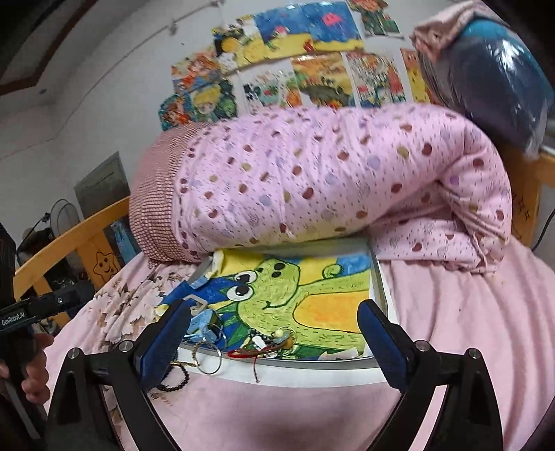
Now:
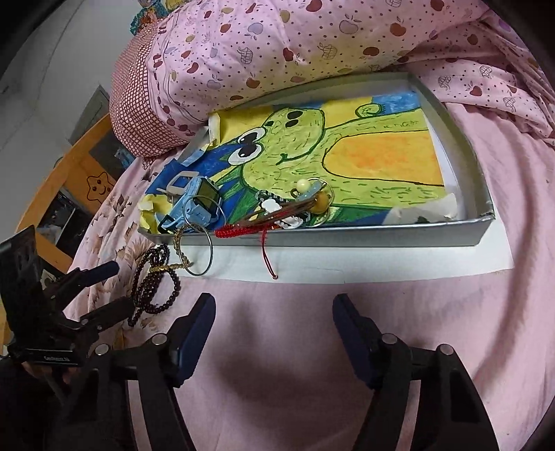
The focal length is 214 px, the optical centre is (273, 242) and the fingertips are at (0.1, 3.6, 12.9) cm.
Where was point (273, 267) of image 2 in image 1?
[257, 376]
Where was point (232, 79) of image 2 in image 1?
[240, 234]
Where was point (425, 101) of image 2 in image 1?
[373, 266]
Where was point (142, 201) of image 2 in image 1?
[158, 308]
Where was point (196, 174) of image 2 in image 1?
[205, 303]
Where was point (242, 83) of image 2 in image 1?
[247, 239]
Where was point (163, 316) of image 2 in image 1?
[174, 395]
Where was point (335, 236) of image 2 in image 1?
[294, 363]
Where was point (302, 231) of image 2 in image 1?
[276, 360]
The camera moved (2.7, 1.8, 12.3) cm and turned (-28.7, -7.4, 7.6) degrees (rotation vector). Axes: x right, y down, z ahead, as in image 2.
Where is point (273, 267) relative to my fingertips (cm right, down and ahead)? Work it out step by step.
In image 1: (257, 376)
Lens distortion: large, but it mostly cancels out here
With the camera's turn undone = (257, 376) rotated by (28.7, 7.4, -7.6) degrees = (294, 254)
Disparity in x = 294 - 273 = 21 px
Pixels from centre = 294 - 273 = 21 px
Depth = (focal length * move right - pixels from centre * move ahead) / disparity = (214 * 2.7 - 21 * 12.3) / 21 = (577.8 - 258.3) / 21 = 319.5 / 21 = 15.2 cm
Right of the camera = (x - centre x) * depth / focal length = (273 - 273) * 15.2 / 214 = 0.0 cm
Down from the camera = (y - centre y) * depth / focal length = (267 - 242) * 15.2 / 214 = 1.8 cm
Offset = (right, down, depth) - fingertips = (0.0, 1.8, 15.2) - (0.1, 3.6, 12.9) = (-0.1, -1.8, 2.3) cm
Between the fingers? no
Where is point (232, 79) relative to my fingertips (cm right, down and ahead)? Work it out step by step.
In image 1: (240, 234)
Lens distortion: too large to triangulate
Estimated depth ~ 21.5 cm
Right of the camera ~ -5.4 cm
Down from the camera ~ -21.1 cm
Offset = (right, down, depth) - fingertips = (-5.4, -21.1, 21.5) - (0.1, 3.6, 12.9) = (-5.5, -24.7, 8.6) cm
Between the fingers? no
